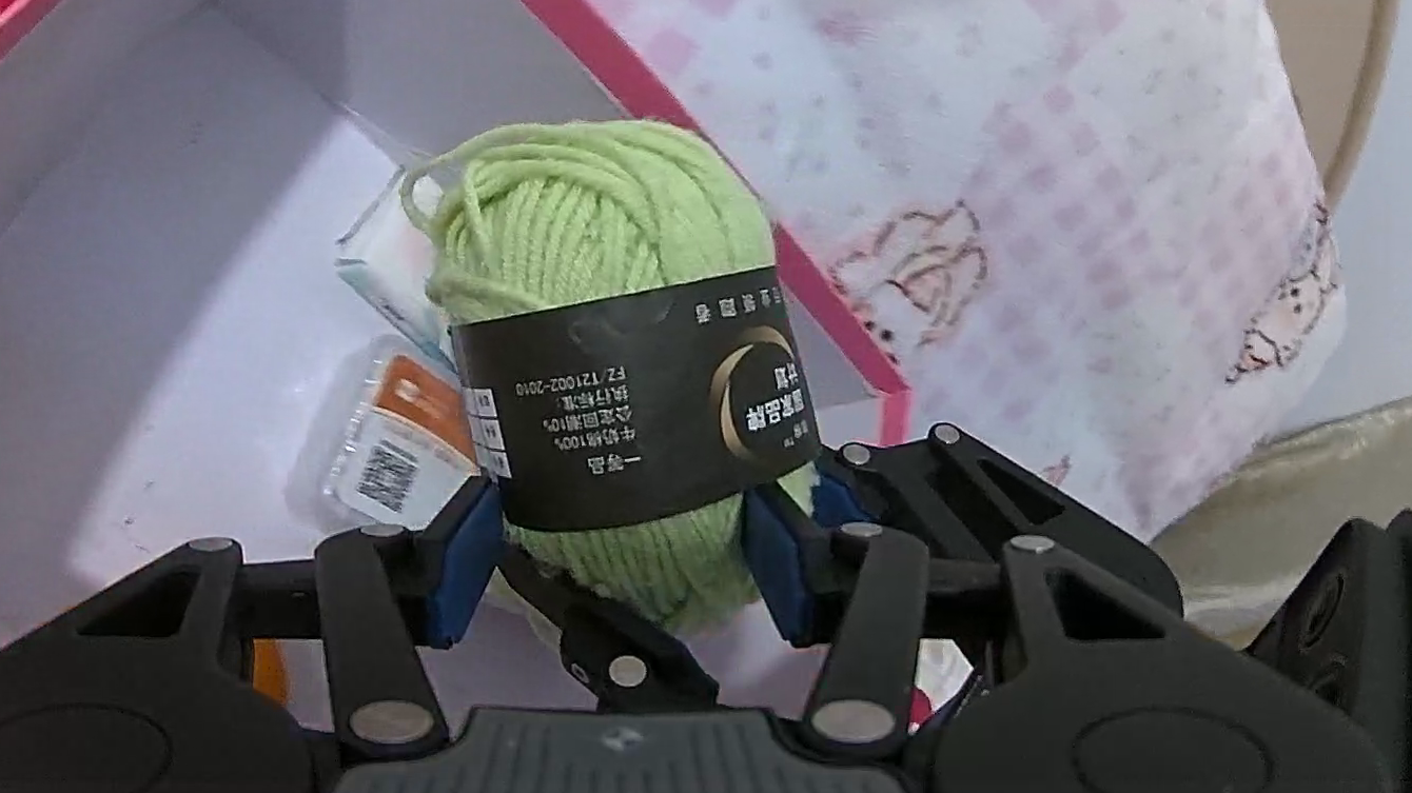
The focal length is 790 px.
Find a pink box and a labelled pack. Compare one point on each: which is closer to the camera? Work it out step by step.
Pink box: pixel (60, 338), depth ~ 17.6 cm
Labelled pack: pixel (651, 404), depth ~ 14.3 cm
Depths: 14.3 < 17.6
Answer: labelled pack
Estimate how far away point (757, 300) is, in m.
0.154
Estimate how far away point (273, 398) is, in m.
0.222
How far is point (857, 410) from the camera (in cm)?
30.4
